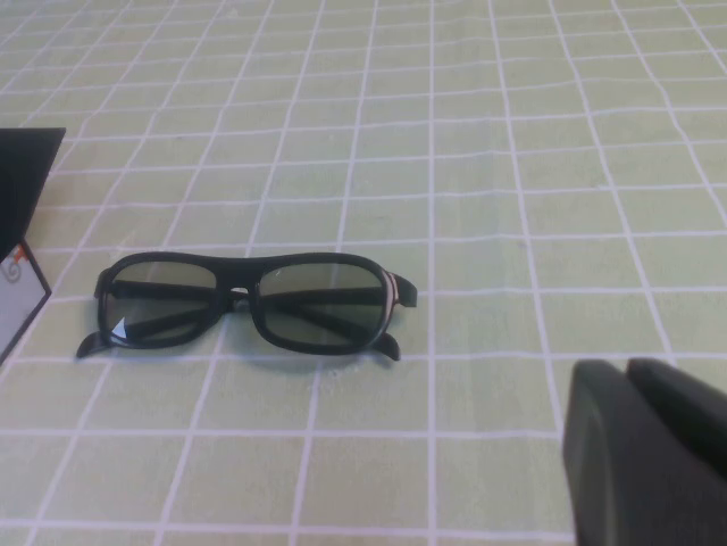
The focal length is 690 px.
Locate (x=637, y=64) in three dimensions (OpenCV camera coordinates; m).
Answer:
(0.194, -0.157, 0.488)

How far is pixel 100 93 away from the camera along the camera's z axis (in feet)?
1.765

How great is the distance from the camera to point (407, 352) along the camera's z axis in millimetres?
306

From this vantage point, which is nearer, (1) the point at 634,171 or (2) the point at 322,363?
(2) the point at 322,363

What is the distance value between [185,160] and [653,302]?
0.294m

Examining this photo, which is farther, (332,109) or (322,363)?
(332,109)

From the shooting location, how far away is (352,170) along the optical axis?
1.386ft

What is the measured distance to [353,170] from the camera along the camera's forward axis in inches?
16.62

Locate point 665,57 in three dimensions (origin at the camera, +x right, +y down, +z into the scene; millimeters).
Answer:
(215, -163, 491)

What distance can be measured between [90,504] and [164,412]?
0.046m

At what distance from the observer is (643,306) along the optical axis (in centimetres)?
31.3

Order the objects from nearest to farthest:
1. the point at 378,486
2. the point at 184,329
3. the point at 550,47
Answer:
the point at 378,486 → the point at 184,329 → the point at 550,47

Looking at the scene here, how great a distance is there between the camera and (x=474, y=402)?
0.282m

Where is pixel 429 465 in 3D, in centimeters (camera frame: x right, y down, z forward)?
(2.6, 6.7, 26.1)

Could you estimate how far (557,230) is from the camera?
35.9 cm

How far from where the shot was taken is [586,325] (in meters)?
0.307

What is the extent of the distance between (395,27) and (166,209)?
0.923 feet

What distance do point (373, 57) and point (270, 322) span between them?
30.2 cm

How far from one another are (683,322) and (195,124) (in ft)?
1.115

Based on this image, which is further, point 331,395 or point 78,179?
point 78,179

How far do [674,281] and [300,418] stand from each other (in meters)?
0.184

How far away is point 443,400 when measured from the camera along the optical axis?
0.930 feet

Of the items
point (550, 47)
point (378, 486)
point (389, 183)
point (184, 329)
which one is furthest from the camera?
point (550, 47)
